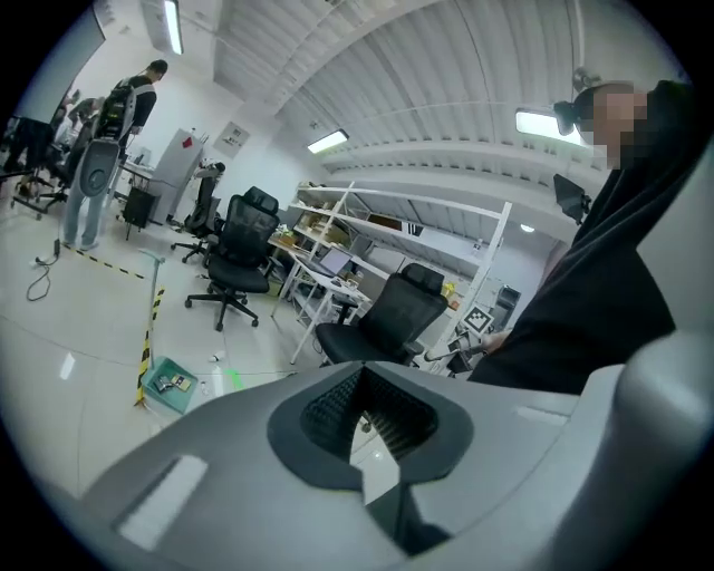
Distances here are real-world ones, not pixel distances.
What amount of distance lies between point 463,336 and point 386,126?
9.338ft

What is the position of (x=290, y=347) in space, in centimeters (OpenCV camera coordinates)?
(-63.9, 61.2, 146.3)

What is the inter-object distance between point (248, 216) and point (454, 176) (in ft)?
8.545

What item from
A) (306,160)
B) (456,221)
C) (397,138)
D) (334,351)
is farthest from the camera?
(306,160)

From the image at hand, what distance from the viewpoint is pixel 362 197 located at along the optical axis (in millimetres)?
2401

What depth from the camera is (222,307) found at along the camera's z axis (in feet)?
3.870

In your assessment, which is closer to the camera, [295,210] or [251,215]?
[251,215]

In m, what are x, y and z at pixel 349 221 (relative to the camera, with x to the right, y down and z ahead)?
(-0.113, -0.775, 2.059)

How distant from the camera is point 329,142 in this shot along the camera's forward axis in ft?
7.314

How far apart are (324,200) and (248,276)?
105.96 inches

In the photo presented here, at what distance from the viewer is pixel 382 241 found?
2.387m

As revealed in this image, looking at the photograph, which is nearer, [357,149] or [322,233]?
[322,233]

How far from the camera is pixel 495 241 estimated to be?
1.013m

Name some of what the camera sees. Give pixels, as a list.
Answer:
- dustpan (170, 383)

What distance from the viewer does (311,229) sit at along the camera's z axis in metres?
2.712

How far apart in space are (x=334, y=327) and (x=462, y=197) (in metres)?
2.338

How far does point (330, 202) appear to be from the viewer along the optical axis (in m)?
3.110

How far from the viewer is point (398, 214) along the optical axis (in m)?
2.223
